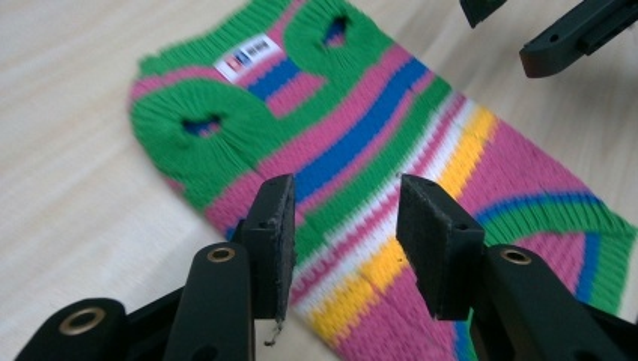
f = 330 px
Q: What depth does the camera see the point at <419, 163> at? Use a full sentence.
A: The picture puts the point at <419, 163> at a depth of 180 millimeters.
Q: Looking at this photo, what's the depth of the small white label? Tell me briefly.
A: The depth at the small white label is 190 millimeters.
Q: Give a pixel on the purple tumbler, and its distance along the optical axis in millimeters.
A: I don't see any purple tumbler in this image.
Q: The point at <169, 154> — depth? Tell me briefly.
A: The point at <169, 154> sits 155 millimeters from the camera.
